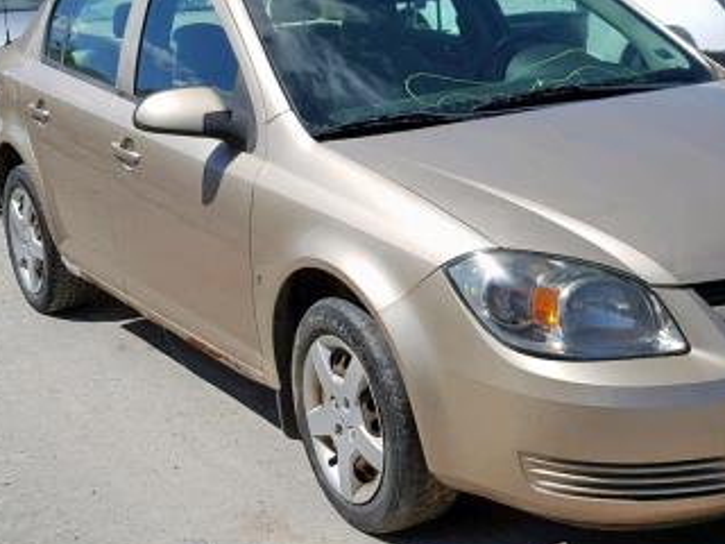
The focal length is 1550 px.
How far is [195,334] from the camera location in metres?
5.21

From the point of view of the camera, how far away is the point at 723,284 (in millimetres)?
3692

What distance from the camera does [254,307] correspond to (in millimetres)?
4677

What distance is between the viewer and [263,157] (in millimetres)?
4631

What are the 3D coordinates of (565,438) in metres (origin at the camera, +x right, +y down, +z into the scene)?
(0.48, 0.39, 3.65)

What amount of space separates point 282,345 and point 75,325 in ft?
8.02

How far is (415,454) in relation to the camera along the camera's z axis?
13.3 feet

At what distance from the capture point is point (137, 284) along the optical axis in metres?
5.60

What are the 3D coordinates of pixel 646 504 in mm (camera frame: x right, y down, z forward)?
(678, 554, 3669)

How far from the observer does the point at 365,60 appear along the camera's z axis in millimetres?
4846

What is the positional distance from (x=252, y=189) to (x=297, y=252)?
35cm

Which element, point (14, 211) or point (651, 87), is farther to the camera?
point (14, 211)

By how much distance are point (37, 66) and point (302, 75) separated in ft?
6.84

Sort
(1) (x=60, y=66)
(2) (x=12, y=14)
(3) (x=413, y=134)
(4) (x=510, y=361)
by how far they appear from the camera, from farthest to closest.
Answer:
(2) (x=12, y=14)
(1) (x=60, y=66)
(3) (x=413, y=134)
(4) (x=510, y=361)

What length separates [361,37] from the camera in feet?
16.2

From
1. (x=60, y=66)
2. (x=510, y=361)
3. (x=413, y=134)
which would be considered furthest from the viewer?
(x=60, y=66)

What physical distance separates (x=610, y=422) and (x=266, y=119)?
1.61 meters

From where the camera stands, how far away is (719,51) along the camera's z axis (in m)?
9.02

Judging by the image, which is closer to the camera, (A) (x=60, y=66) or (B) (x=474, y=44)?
(B) (x=474, y=44)

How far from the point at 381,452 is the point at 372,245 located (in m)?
0.57

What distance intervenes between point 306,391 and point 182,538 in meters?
0.57

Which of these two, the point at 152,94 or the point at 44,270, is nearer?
the point at 152,94

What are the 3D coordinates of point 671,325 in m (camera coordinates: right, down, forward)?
(0.73, 0.13, 3.64)
